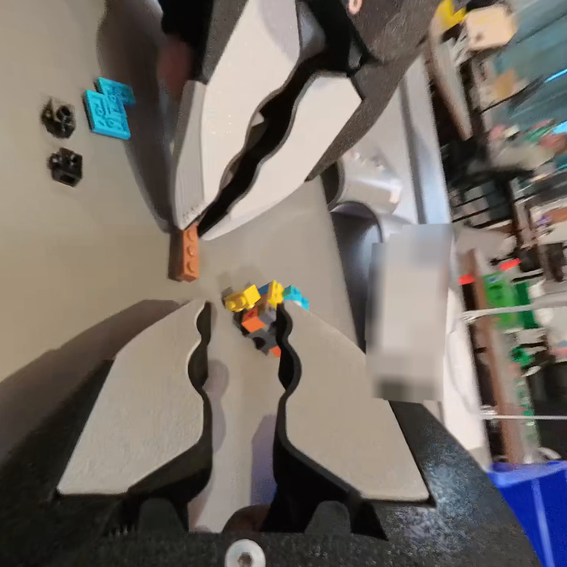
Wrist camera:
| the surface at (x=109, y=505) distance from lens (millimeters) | 53 |
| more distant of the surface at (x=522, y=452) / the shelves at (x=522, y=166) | shelves at (x=522, y=166) |
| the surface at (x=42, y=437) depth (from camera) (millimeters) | 62 |
